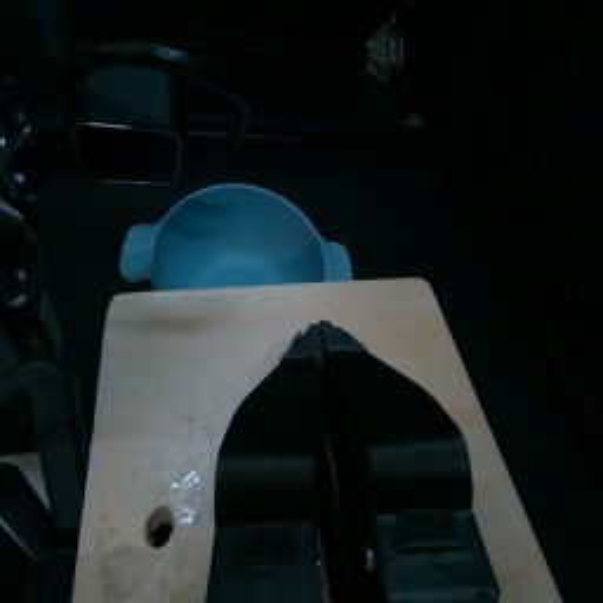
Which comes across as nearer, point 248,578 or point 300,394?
point 248,578

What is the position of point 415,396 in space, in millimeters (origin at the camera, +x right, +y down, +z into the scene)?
(28, 17, 88)

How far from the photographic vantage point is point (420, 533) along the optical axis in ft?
0.229

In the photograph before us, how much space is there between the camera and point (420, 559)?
0.219 ft

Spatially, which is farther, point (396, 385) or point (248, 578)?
point (396, 385)

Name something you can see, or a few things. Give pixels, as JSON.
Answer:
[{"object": "bowl", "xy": [236, 236]}, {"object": "wooden box", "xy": [180, 396]}]

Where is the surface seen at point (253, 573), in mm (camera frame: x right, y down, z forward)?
(-8, 37, 66)

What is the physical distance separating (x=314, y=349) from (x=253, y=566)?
0.189 feet

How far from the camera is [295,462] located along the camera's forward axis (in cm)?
7.2

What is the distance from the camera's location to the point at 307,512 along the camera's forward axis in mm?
72

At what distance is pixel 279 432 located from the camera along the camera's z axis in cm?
7.9

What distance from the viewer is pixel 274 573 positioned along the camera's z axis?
0.218ft

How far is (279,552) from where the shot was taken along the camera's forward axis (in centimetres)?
6.9

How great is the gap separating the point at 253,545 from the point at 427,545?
3.3 centimetres

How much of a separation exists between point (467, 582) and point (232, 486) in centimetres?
4.4

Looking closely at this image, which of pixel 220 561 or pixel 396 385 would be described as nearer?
pixel 220 561

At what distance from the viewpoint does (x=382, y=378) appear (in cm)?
9.7
